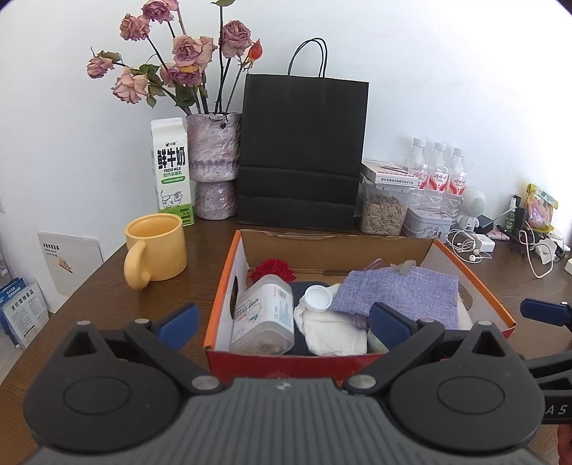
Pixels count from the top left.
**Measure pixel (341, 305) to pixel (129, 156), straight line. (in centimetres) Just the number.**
70.7

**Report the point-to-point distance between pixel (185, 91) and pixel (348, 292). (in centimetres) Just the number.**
49.0

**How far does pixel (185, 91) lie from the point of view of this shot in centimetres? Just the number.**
46.2

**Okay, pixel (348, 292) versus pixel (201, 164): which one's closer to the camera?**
pixel (348, 292)

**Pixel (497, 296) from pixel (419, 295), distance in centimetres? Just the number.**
27.3

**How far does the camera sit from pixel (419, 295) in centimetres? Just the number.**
25.8

